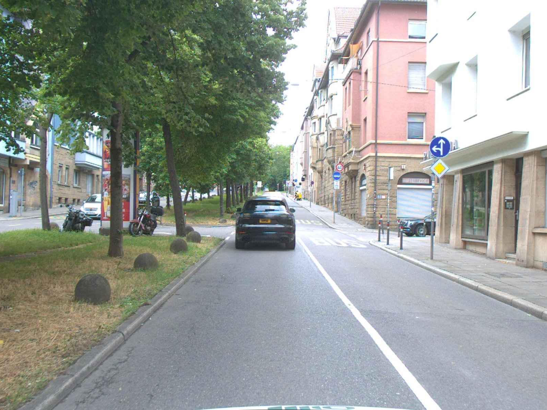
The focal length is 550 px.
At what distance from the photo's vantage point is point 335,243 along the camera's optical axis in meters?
21.8

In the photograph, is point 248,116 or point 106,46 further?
point 248,116

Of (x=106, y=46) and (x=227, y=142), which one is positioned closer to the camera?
(x=106, y=46)

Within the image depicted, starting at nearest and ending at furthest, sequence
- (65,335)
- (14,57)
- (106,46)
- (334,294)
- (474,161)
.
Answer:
(65,335)
(106,46)
(334,294)
(14,57)
(474,161)

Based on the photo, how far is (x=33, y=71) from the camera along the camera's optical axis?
13617 mm

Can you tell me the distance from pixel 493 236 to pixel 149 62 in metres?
10.7

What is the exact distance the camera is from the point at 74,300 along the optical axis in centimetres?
751

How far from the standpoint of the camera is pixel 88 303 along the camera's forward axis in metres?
7.41

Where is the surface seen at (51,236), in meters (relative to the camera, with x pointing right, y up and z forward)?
(-6.81, -0.91, 17.09)

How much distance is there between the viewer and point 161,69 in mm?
12737

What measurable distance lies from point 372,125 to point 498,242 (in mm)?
21871

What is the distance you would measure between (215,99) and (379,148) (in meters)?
20.5

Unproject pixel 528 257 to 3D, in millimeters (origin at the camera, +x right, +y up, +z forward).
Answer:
(6442, -1257, 13826)

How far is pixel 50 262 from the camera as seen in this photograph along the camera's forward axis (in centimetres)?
1110

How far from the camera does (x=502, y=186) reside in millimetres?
15750

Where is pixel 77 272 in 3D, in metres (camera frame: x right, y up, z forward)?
(-3.52, -1.16, 9.99)

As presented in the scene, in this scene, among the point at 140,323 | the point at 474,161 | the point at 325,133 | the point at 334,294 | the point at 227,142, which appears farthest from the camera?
the point at 325,133

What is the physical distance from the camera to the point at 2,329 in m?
5.84

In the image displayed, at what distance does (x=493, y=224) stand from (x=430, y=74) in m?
7.12

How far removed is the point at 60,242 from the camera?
16.1m

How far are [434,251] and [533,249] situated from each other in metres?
4.36

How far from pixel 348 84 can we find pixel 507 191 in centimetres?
2941

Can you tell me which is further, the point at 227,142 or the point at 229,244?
the point at 227,142
